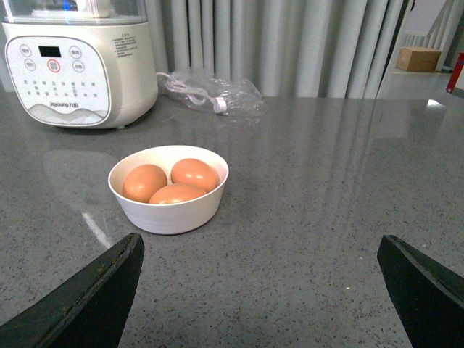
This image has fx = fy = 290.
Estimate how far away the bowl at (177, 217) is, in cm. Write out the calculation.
True span ~ 10.5 cm
Edges: (111, 189), (222, 189)
Span in pixels = 222 - 111 = 111 px
Depth = focal length * true span / span in pixels = 290 * 10.5 / 111 = 27.4 cm
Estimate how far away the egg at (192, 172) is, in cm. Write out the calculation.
True span ~ 5.4 cm
Edges: (172, 167), (218, 180)
Span in pixels = sqrt((218 - 172)**2 + (180 - 167)**2) = 48 px
Depth = focal length * true span / span in pixels = 290 * 5.4 / 48 = 32.6 cm
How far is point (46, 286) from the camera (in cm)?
22.6
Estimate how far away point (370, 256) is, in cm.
26.0
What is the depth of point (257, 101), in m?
0.594
